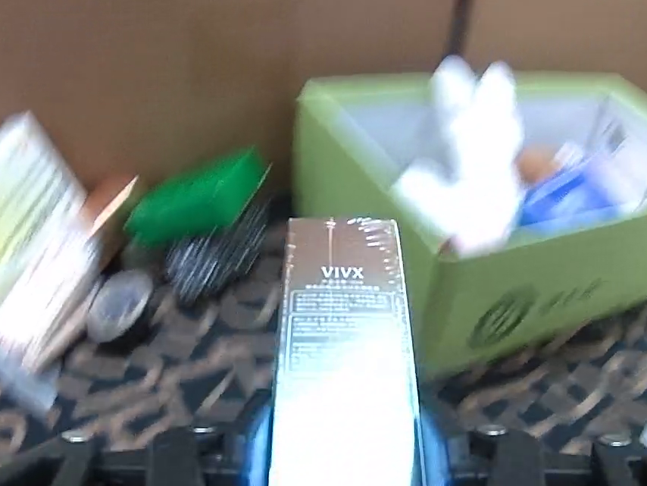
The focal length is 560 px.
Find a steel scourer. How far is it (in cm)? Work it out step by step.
Position in the image: (211, 252)
Opposite edges: (211, 233), (235, 282)
Apparent span = √((235 − 211)² + (282 − 233)²) = 55 px
Real span ≈ 3.1 cm
Distance from the camera = focal length × real span / apparent span = 560 × 3.1 / 55 = 31.6 cm
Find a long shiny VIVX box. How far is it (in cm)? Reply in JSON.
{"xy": [342, 352], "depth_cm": 14.1}
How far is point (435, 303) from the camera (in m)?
0.242
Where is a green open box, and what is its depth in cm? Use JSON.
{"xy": [583, 270], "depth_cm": 27.7}
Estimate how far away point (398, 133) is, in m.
0.365
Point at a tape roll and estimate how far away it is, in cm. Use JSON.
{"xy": [122, 297], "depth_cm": 28.0}
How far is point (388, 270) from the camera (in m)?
0.157
